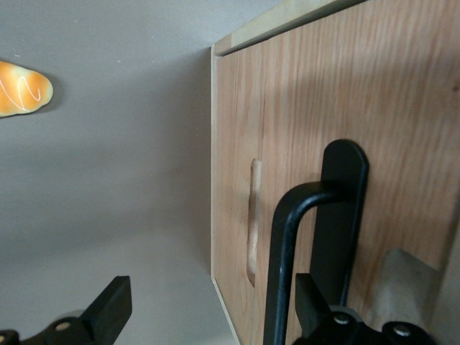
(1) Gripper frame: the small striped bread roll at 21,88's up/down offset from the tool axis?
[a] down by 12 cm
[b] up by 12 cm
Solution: b
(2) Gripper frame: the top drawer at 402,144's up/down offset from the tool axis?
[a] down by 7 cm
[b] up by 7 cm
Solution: b
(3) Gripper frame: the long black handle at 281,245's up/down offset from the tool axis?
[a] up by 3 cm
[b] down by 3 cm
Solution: a
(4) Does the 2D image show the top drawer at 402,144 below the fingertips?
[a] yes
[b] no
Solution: b
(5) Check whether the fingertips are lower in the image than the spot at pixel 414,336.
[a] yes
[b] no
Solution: b
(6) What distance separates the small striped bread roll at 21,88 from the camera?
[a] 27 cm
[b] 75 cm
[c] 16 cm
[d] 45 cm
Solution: a
